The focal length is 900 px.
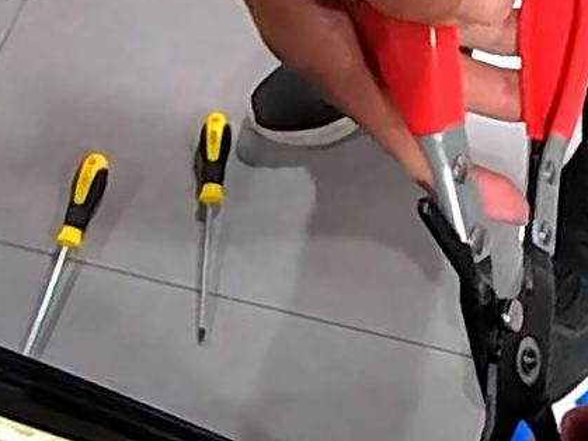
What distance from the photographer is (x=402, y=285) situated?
0.944 metres

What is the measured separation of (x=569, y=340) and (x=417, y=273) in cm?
17.3

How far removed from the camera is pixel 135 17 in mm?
1111

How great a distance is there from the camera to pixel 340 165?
1030 millimetres

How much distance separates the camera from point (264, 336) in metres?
0.911

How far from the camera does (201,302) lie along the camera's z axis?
946mm

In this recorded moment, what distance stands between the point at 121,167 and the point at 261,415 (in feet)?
1.094

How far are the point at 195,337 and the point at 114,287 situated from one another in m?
0.108

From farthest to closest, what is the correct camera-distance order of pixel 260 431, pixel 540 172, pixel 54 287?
pixel 54 287
pixel 260 431
pixel 540 172

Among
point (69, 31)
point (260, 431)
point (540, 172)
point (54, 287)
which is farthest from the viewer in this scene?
point (69, 31)

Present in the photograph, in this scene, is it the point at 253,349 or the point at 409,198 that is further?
the point at 409,198

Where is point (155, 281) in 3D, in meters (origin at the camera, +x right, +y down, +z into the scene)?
(-0.145, 0.063, 0.969)

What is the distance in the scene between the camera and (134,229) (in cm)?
100.8

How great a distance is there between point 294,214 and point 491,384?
75.7 cm

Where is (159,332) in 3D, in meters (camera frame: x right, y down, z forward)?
(-0.135, 0.112, 0.938)

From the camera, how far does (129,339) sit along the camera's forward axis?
0.935 meters

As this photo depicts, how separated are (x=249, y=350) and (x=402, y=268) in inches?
7.17

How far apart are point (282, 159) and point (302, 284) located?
0.549 feet

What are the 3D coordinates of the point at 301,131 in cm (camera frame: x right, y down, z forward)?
(0.9, -10.2, 102.4)

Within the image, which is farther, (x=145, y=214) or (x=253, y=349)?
(x=145, y=214)

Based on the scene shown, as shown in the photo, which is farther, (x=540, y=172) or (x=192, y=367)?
(x=192, y=367)

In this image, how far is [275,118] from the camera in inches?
40.45

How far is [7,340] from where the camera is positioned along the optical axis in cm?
92.1
